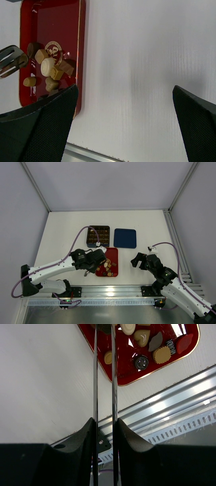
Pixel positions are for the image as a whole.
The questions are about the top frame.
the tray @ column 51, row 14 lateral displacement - 151 millimetres left
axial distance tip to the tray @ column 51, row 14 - 201 millimetres
